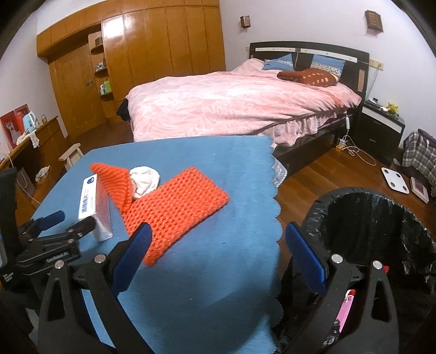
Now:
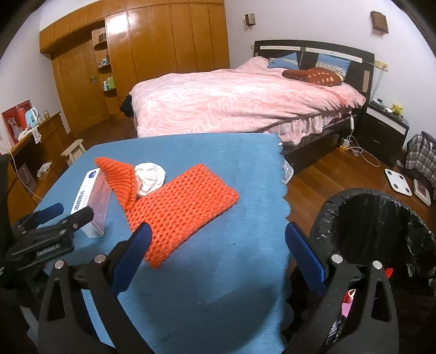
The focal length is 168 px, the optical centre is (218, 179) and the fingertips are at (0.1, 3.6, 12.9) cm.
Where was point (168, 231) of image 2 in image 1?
[161, 230]
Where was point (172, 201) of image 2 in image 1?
[165, 202]
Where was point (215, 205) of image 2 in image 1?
[206, 205]
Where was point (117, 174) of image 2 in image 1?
[112, 178]
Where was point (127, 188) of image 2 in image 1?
[123, 191]
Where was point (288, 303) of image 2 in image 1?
[278, 300]
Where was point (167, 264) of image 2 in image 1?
[160, 262]
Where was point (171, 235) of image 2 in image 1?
[164, 235]
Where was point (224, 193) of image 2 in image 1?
[214, 194]
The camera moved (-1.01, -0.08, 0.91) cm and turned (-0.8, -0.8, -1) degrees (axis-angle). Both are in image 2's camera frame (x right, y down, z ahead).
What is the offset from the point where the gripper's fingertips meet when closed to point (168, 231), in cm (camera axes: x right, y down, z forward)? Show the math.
Same point in image 1: (161, 230)
Lens distortion: small
Without the rotation = (161, 230) rotated by (0.8, 0.8, 1) degrees = (163, 226)
Shift in x = 163 − 168 = -5 px, too small to triangulate
Depth ≈ 17.9 cm
Right of the camera ≈ -5.7 cm
Down from the camera ≈ 6.0 cm
Offset = (right, down, depth) − fingertips = (-5.7, 6.0, 17.9) − (0.1, 3.6, 12.9) = (-5.8, 2.4, 5.0) cm
Between the fingers? no
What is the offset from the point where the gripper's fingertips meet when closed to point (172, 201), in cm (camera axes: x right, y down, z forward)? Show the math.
Same point in image 1: (165, 202)
Lens distortion: small
Without the rotation = (165, 202) rotated by (0.8, 0.8, 1) degrees = (167, 199)
Shift in x = 167 − 172 = -5 px, too small to triangulate
Depth ≈ 20.9 cm
Right of the camera ≈ -6.0 cm
Down from the camera ≈ 2.8 cm
Offset = (right, down, depth) − fingertips = (-6.0, 2.8, 20.9) − (0.1, 3.6, 12.9) = (-6.1, -0.8, 8.0) cm
Between the fingers? no
